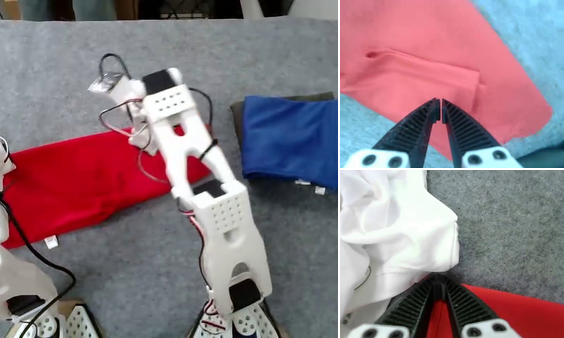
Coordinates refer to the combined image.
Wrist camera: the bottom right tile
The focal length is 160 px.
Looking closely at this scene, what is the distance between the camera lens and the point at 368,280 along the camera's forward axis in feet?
0.387

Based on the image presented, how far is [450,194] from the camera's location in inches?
5.79

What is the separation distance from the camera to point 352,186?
10.5cm

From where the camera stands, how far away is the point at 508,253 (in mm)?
139

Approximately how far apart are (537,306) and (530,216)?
78mm

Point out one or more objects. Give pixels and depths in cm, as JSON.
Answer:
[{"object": "crumpled white shirt", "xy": [393, 229], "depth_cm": 9.5}]

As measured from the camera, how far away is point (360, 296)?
11.3cm

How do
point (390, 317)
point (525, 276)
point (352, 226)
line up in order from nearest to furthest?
point (390, 317), point (352, 226), point (525, 276)

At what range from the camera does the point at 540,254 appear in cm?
13.9

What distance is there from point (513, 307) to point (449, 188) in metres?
0.115

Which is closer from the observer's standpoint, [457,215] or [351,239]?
[351,239]

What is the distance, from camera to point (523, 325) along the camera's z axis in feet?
0.389

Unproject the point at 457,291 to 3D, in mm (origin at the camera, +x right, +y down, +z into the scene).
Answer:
(6, 26, 106)

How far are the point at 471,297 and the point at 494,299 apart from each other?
0.029m

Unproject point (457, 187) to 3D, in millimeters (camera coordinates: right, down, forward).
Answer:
(8, -60, 148)

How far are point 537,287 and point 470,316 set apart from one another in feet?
0.263

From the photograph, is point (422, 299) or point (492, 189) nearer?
point (422, 299)

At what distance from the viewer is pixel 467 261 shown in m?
0.137
